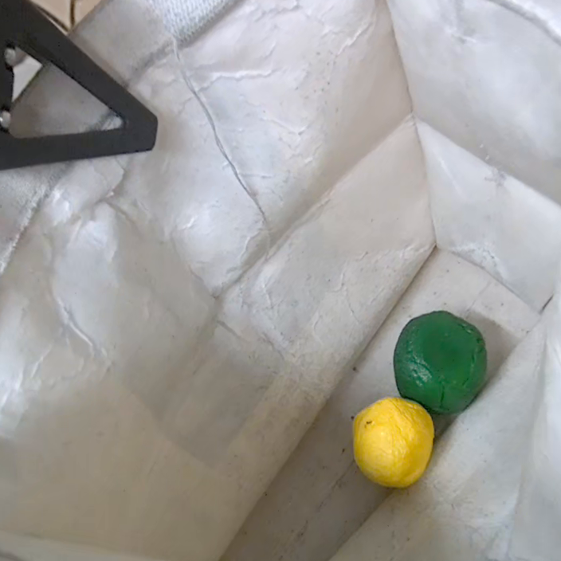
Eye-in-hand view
In the photo, the green round fruit seen at (440, 361) appears, relative to the grocery bag seen at (304, 140), more to the right.
Since the grocery bag seen at (304, 140) won't move, the lemon must go to the left in the image to meet it.
Vertical direction in the photo, the grocery bag seen at (304, 140) to the green round fruit seen at (440, 361): down.
